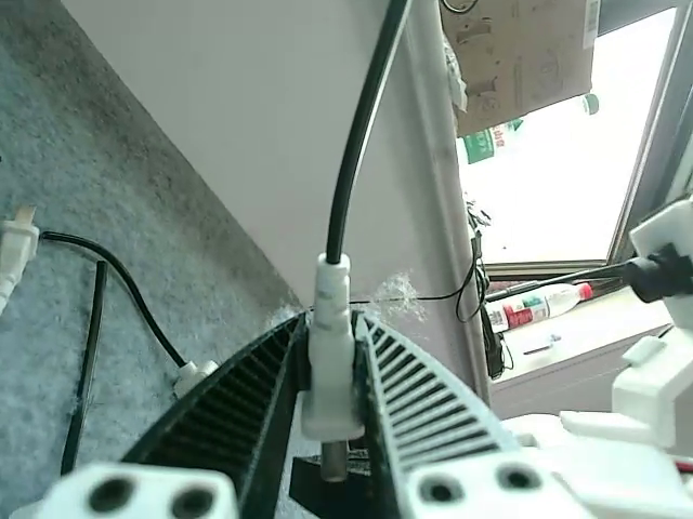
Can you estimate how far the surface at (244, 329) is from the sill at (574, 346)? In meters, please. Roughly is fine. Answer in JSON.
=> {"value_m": 1.39}
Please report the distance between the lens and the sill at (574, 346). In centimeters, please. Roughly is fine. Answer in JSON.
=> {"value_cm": 159}
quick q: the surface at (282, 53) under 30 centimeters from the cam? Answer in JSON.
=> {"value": false}
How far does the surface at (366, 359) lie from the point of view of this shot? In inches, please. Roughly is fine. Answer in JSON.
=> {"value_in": 4}
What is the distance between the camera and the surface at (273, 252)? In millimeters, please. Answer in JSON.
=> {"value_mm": 622}
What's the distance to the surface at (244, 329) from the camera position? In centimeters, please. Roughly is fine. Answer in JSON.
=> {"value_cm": 50}
